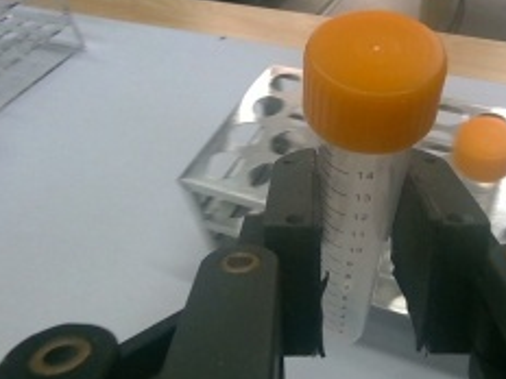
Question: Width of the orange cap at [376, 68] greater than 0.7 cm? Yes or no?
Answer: Yes.

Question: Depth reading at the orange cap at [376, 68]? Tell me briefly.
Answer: 6 cm or so.

